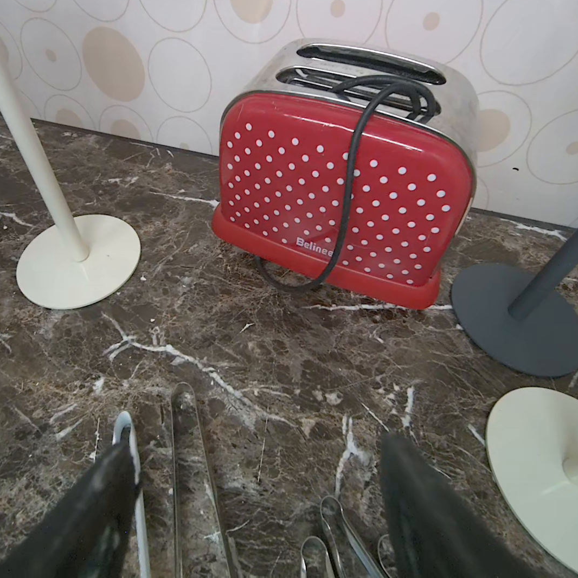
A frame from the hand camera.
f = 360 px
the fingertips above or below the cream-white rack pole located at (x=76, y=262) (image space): below
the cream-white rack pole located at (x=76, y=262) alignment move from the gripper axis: left by 22 cm and down by 12 cm
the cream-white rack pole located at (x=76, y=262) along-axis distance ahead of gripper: 32 cm
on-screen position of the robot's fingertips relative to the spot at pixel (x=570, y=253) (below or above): below
